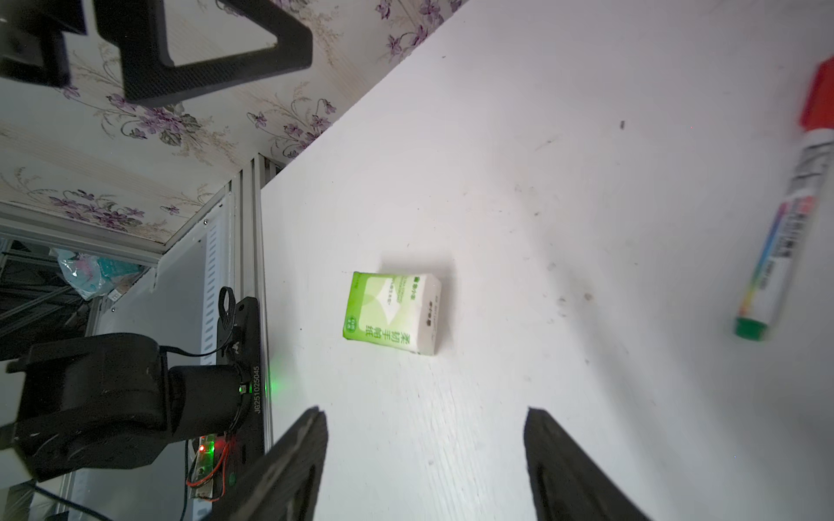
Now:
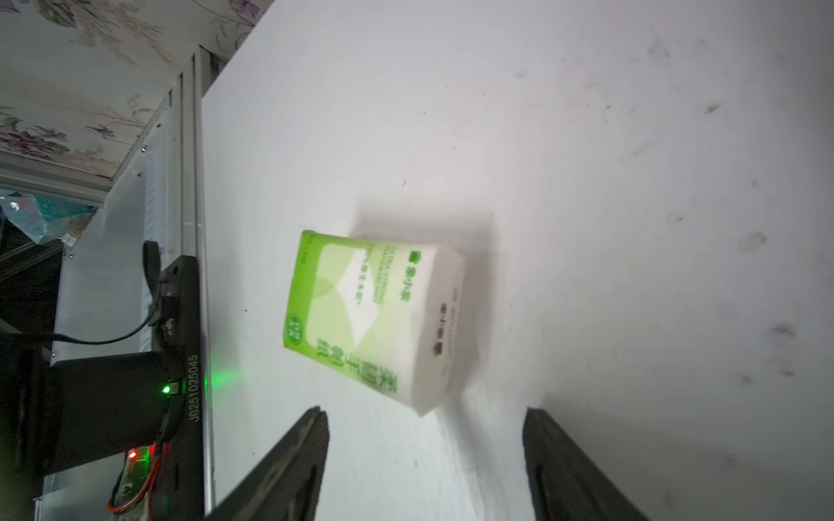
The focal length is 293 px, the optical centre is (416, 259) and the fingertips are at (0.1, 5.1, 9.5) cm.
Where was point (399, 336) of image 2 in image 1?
[410, 316]
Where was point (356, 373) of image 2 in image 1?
[388, 339]
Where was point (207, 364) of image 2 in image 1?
[266, 371]
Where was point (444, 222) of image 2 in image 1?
[430, 265]
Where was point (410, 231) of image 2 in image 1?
[412, 270]
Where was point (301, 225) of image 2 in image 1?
[343, 270]
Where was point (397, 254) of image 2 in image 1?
[408, 279]
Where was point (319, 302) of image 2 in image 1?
[366, 307]
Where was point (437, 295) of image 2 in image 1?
[428, 297]
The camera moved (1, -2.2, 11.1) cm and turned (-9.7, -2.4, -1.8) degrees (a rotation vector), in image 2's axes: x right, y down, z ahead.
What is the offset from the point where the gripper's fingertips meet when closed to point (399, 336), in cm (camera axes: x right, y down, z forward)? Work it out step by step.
In image 1: (410, 316)
Lens distortion: small
With the camera's turn undone = (410, 316) rotated by (9.7, 2.4, 1.8) degrees = (421, 266)
Parallax in y = 266 − 336 = -70 px
Pixels from centre = 266 − 259 = 7 px
Depth = (focal length × move down − pixels from centre × move ahead) ÷ parallax = (293 × (-2.2) − 7 × 11.1) ÷ (-70) = (-644.6 − 77.7) ÷ (-70) = -722.3 ÷ (-70) = 10.3 cm
Right of the camera ≈ -0.6 cm
Down from the camera ≈ 2.5 cm
From the fingertips = (right, down, depth) − fingertips = (-0.6, 2.5, 10.3) − (0.1, 5.1, 9.5) = (-0.7, -2.6, 0.8) cm
If I closed now, would that point be between the fingertips? no
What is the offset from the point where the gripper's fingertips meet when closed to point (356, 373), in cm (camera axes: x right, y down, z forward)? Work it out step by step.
In image 1: (388, 339)
Lens distortion: small
With the camera's turn undone = (388, 339) rotated by (9.7, 2.4, 1.8) degrees = (399, 287)
Parallax in y = 287 − 373 = -86 px
Pixels from centre = 287 − 259 = 28 px
Depth = (focal length × move down − pixels from centre × move ahead) ÷ parallax = (293 × (-2.2) − 28 × 11.1) ÷ (-86) = (-644.6 − 310.8) ÷ (-86) = -955.4 ÷ (-86) = 11.1 cm
Right of the camera ≈ -2.3 cm
Down from the camera ≈ 4.0 cm
From the fingertips = (right, down, depth) − fingertips = (-2.3, 4.0, 11.1) − (0.1, 5.1, 9.5) = (-2.4, -1.1, 1.6) cm
If I closed now, would that point be between the fingertips? no
